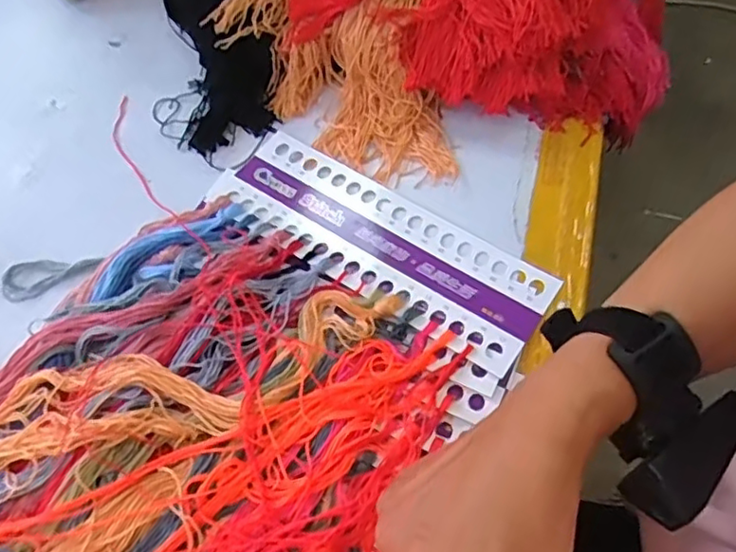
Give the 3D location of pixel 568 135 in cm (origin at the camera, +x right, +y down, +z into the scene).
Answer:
(15.5, -10.9, 47.7)

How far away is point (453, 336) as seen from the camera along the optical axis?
38.4 centimetres

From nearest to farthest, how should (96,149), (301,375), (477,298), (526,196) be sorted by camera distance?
(301,375) < (477,298) < (526,196) < (96,149)

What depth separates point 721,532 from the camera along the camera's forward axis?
357 mm

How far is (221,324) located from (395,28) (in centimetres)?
25.5

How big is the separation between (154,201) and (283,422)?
0.210 m

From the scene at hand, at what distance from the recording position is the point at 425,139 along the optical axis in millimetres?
477

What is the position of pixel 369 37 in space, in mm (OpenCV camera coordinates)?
(1, -181, 469)

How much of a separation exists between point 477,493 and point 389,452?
9.7 cm

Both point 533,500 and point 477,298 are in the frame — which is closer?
point 533,500

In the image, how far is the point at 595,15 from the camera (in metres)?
0.458

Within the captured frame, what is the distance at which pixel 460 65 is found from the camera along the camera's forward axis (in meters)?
0.461

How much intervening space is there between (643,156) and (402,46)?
899 millimetres

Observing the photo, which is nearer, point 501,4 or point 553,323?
point 553,323

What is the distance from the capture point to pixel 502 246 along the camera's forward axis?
0.425 metres

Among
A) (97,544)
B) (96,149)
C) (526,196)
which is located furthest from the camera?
(96,149)

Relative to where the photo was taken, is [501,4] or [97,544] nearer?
[97,544]

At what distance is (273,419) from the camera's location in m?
0.348

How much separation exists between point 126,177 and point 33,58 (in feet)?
0.629

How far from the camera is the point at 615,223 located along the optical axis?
4.113 ft

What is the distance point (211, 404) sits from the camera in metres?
0.350

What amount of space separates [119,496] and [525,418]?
215 mm

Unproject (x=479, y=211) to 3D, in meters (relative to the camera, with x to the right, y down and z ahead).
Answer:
(0.079, -0.046, 0.441)
